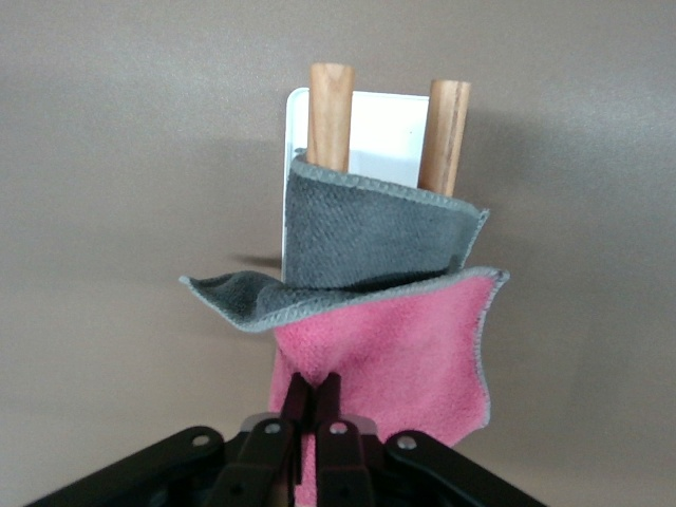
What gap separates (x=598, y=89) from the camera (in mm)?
242

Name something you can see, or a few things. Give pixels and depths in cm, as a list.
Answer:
- pink-red cloth (423,349): 18.5 cm

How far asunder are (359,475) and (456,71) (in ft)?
0.75

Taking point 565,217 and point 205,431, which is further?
point 565,217

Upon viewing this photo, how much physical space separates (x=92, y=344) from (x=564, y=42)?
383mm

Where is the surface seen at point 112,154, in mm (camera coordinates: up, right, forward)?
(68, -150, 267)

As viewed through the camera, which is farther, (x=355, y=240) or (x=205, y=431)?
(x=355, y=240)

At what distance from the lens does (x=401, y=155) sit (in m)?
0.25

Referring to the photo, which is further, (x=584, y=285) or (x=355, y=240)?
(x=584, y=285)

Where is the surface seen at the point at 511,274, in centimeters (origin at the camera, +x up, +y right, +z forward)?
(-1.1, 11.7, 28.1)

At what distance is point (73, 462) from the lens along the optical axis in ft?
1.15

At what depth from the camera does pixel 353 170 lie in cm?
25.9

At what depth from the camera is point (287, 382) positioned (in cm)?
16.5

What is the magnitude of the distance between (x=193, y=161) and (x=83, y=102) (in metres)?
0.08

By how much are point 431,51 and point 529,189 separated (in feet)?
0.35

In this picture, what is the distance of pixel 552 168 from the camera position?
0.26m

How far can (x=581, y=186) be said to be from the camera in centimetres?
26.0

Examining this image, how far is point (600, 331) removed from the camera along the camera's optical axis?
0.29 metres
